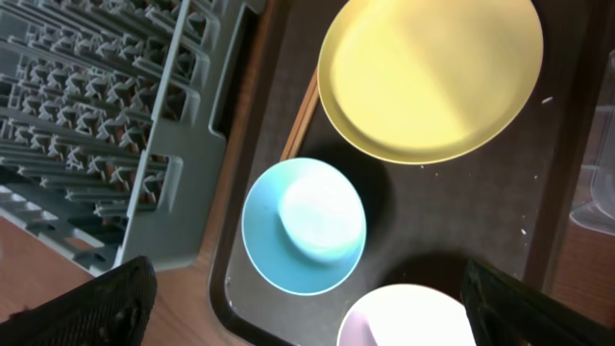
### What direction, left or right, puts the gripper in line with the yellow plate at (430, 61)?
right

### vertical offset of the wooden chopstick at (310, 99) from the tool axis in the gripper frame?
0.004 metres up

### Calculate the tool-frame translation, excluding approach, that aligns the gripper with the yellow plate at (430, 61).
0.113 metres right, then 0.045 metres up

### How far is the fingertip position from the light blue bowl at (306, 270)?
0.219 metres

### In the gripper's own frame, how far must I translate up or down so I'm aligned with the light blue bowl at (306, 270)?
0.143 metres down

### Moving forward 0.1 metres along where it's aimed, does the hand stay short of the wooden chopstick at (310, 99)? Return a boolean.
true

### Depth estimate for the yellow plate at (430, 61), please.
0.284 metres

